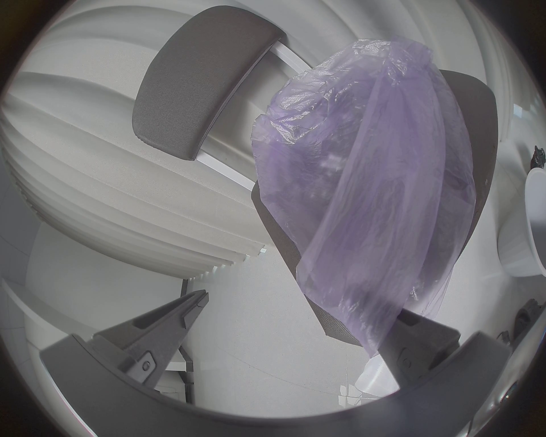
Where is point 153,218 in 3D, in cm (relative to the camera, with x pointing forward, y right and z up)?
(58.9, -58.0, 0.2)

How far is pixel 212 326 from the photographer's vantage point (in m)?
1.148

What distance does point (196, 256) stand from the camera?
108.0 centimetres

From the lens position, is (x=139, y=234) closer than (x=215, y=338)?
Yes

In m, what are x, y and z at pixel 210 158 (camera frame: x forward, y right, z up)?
(0.323, -0.150, 0.147)

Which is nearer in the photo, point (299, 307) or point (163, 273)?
point (299, 307)

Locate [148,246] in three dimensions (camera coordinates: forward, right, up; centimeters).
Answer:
(90.7, -95.5, -20.7)

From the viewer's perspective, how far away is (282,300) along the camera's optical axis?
704mm

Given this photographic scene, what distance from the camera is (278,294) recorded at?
2.427 ft

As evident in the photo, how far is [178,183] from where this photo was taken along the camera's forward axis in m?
0.473

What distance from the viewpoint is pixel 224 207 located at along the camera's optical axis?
1.986 feet

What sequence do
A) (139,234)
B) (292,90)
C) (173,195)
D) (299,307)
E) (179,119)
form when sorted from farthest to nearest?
(139,234) → (299,307) → (173,195) → (179,119) → (292,90)

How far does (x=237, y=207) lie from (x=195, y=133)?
390 millimetres

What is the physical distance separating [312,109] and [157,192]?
1.842 feet

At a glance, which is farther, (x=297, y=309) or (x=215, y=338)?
(x=215, y=338)

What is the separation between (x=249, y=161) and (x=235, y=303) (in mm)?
1012

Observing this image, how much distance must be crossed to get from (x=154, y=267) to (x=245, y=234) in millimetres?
1736

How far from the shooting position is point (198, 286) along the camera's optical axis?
1.722 meters

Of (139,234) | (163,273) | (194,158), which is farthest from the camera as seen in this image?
(163,273)

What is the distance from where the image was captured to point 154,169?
1.336 feet

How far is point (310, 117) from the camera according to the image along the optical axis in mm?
190

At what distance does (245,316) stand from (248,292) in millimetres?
166

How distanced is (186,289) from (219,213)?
7.383ft
